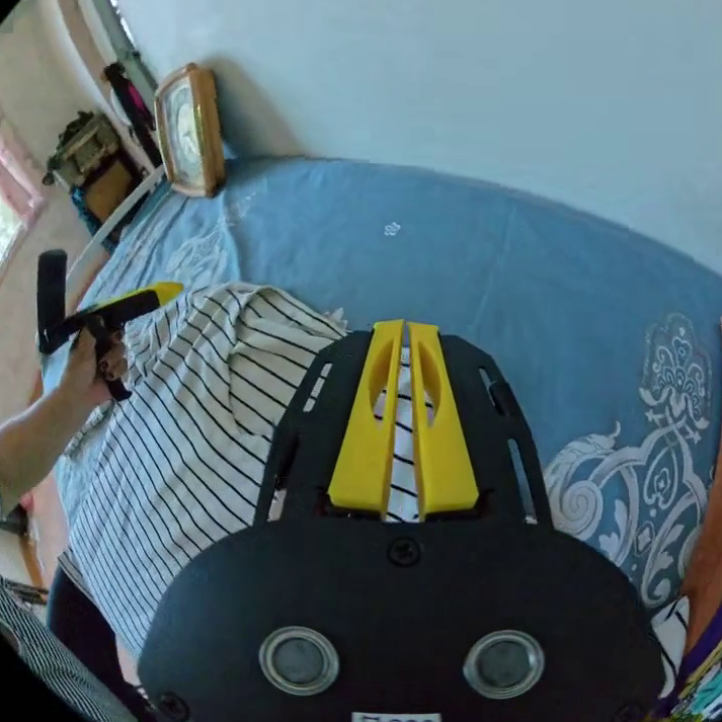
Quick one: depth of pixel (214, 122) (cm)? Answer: 63.7 centimeters
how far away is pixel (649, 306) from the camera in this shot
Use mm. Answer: 278 millimeters
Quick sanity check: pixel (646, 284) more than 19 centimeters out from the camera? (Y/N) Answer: Y
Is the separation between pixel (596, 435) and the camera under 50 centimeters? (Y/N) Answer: Y
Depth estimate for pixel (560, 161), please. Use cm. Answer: 33.6 centimeters
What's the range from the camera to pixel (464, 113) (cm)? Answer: 36.9 centimeters
